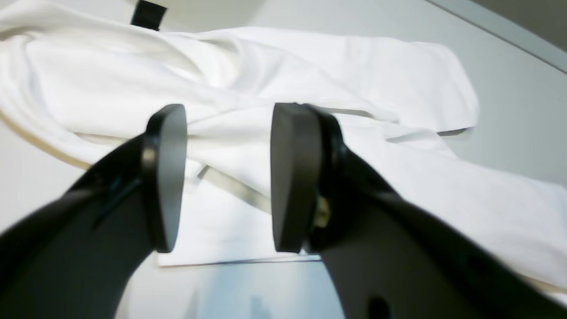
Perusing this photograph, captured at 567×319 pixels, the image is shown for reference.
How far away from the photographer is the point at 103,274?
0.071 m

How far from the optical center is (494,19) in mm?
495

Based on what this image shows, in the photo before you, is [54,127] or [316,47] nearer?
[54,127]

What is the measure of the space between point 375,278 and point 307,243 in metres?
0.024

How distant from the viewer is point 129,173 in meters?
0.079

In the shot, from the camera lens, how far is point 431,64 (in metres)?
0.343

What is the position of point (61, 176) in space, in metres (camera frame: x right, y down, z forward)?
(-0.135, 0.011, 0.196)

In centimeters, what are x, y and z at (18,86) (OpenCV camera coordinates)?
(-17.2, -4.7, 20.3)

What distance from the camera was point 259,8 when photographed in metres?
0.365

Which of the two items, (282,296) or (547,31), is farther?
(547,31)

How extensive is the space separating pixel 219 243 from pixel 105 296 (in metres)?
0.144

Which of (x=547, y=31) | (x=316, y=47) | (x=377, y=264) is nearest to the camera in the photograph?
(x=377, y=264)

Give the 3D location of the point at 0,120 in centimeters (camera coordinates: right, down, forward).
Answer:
(-17.8, -2.4, 19.6)

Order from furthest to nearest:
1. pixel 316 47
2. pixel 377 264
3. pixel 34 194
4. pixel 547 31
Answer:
pixel 547 31 > pixel 316 47 > pixel 34 194 > pixel 377 264

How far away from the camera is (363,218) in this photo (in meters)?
0.078

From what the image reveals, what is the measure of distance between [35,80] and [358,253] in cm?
23.2

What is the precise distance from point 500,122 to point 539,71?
0.521 ft

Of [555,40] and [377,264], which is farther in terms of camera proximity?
[555,40]

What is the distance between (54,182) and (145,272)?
3.06 inches

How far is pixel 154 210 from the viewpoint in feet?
0.281

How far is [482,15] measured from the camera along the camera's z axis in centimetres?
49.1

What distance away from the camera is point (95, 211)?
0.066 metres
